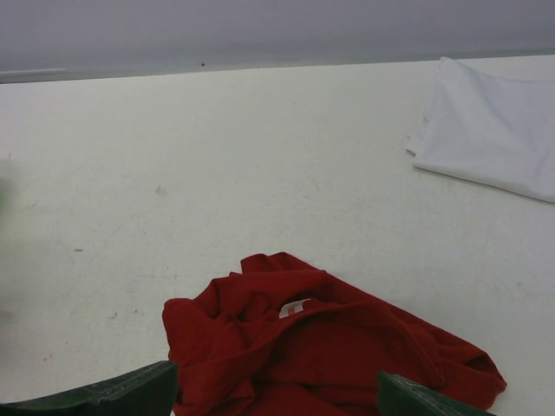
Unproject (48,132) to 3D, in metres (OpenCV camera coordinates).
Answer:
(-0.370, -0.122, 0.549)

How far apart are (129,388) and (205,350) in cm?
17.0

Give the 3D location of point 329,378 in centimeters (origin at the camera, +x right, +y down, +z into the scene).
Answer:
(4.2, 13.5, 26.7)

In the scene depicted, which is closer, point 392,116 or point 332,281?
point 332,281

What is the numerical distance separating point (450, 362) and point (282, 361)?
134 millimetres

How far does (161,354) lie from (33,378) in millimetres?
139

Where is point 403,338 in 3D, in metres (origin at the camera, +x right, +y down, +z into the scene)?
(0.100, 0.103, 0.265)

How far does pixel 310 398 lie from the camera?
10.38 inches

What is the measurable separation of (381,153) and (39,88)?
0.610m

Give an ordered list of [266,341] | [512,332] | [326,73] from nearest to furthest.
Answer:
1. [266,341]
2. [512,332]
3. [326,73]

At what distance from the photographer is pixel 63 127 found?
21.61 inches

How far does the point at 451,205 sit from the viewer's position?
0.387 meters

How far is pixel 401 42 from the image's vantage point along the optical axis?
577mm

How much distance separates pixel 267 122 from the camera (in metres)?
0.491

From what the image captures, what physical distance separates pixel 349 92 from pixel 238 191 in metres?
0.223

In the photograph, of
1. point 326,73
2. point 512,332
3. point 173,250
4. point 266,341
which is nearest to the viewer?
point 266,341

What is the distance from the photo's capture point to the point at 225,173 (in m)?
0.455

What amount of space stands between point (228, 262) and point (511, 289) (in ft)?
0.962

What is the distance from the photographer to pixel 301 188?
42.7 centimetres

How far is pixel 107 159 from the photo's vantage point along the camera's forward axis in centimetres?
49.9

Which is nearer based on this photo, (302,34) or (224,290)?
(224,290)

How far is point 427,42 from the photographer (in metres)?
0.572

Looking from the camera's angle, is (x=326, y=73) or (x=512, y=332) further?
(x=326, y=73)
